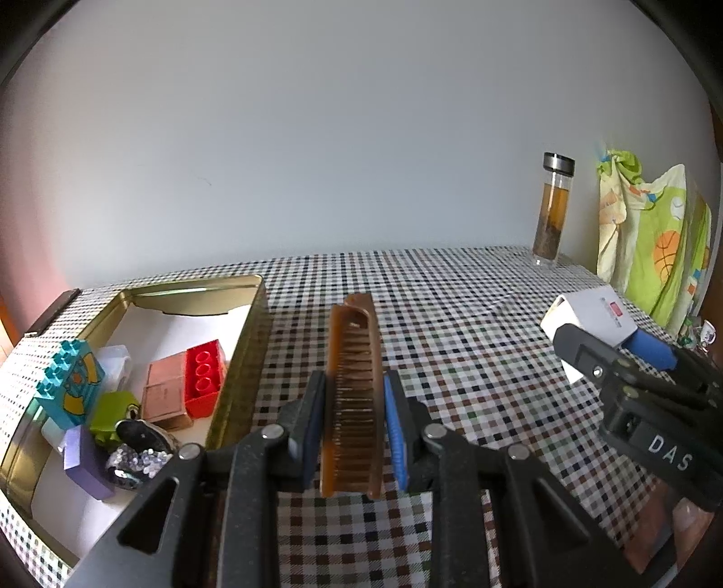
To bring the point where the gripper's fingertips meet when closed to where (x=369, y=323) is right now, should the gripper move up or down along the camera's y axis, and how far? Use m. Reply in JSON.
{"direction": "up", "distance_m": 0.028}

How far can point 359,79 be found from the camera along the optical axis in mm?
305

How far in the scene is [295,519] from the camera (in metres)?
0.116

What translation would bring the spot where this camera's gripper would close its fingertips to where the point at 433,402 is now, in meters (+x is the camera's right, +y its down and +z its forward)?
(0.059, 0.034, 0.058)

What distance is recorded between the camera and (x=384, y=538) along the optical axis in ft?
0.349

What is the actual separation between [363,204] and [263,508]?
1.389ft

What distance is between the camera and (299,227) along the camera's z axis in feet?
1.372

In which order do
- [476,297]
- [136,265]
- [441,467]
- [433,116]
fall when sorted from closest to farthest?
1. [441,467]
2. [476,297]
3. [433,116]
4. [136,265]

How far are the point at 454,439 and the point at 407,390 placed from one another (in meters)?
0.130

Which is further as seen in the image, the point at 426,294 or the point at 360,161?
the point at 360,161

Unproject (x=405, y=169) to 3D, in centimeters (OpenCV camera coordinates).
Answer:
(8.2, -22.0, 39.2)

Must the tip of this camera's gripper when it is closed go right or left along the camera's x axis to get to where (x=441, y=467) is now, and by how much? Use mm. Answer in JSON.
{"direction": "right", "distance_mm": 23}

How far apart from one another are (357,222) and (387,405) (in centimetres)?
37.1

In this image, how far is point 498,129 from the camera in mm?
364

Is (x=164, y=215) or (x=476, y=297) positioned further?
(x=164, y=215)

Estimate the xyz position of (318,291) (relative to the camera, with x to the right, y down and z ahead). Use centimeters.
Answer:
(-4.2, -2.1, 33.0)

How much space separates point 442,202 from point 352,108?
21.7cm

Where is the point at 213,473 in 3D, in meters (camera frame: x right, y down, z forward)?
(-0.040, 0.048, 0.062)

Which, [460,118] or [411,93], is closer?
[411,93]

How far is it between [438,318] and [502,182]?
337mm

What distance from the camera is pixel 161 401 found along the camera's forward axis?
15.2 centimetres

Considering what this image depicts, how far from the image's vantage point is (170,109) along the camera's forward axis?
27.2cm

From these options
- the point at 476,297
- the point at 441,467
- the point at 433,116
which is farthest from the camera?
the point at 433,116

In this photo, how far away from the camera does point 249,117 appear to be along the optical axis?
31.3 cm

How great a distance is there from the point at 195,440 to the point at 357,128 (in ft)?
1.390

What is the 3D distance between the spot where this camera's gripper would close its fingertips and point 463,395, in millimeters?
110

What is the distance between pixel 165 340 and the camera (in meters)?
0.233
